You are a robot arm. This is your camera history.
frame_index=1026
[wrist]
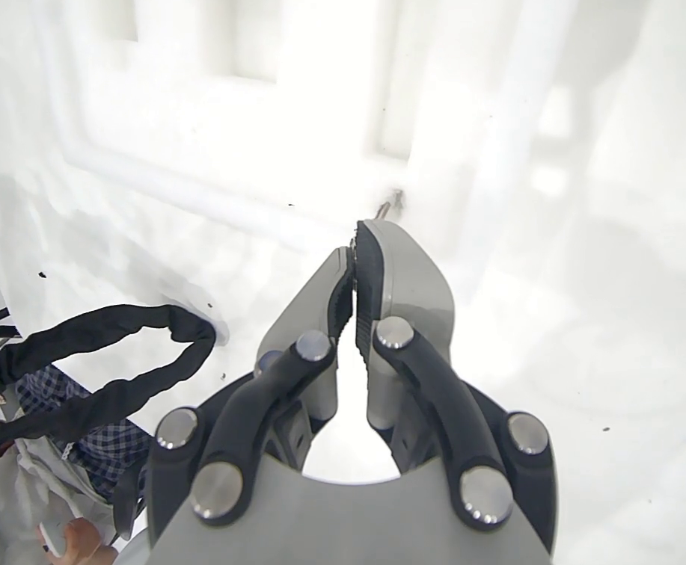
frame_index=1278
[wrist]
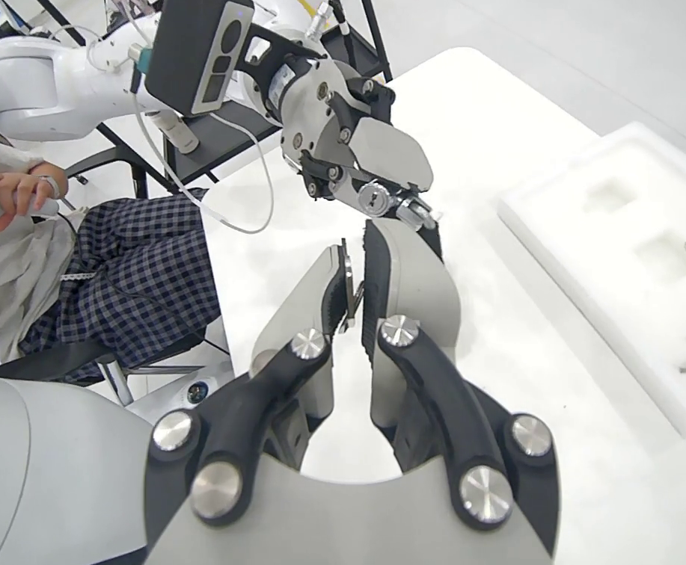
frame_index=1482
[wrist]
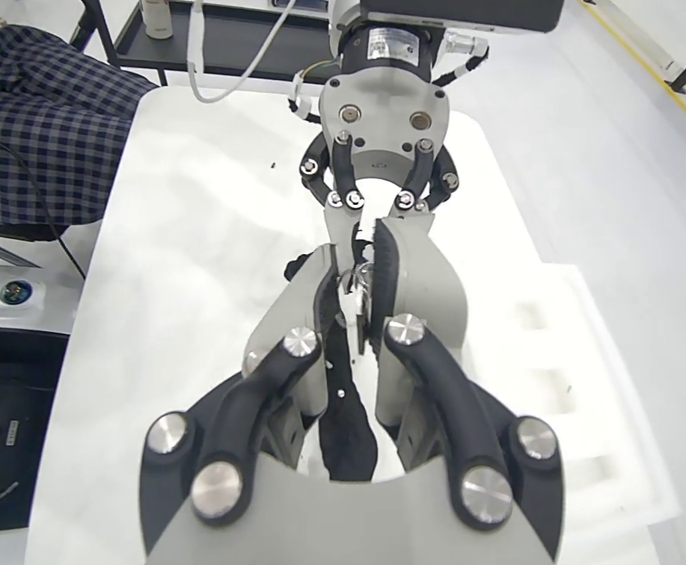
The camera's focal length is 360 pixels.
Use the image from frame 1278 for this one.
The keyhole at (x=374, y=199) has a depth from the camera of 0.195 metres.
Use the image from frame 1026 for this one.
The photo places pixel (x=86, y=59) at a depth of 0.213 metres.
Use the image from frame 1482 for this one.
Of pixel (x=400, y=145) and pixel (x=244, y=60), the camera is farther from pixel (x=244, y=60).
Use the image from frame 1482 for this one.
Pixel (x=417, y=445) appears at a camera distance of 0.084 metres.
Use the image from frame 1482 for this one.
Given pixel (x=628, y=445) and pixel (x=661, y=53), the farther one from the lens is pixel (x=661, y=53).
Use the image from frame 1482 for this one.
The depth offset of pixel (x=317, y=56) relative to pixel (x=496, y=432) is 0.952 metres.
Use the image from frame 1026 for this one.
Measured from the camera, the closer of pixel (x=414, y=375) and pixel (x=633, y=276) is pixel (x=414, y=375).
